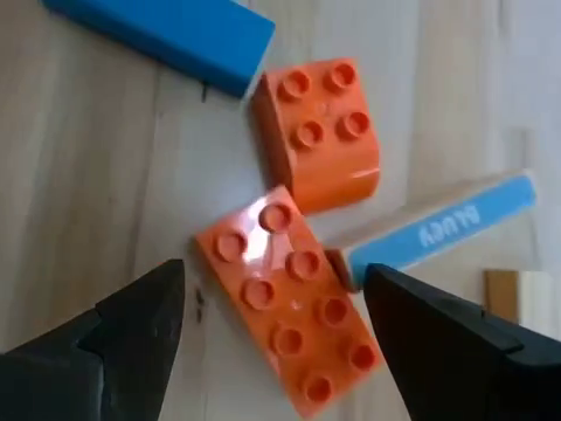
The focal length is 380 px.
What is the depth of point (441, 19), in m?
0.155
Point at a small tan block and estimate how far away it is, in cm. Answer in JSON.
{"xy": [501, 291], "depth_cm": 13.9}
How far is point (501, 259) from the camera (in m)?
0.148
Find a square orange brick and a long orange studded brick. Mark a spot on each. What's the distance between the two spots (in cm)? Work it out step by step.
Square orange brick: pixel (318, 132), depth ≈ 11.6 cm
Long orange studded brick: pixel (291, 305), depth ≈ 11.0 cm
Offset in the image plane ≈ 5.2 cm
Depth offset = 11.6 - 11.0 = 0.6 cm
Straight-line distance = √(offset in the image plane² + depth offset²) = √(5.2² + 0.6²) = 5.2 cm
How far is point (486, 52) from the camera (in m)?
0.158
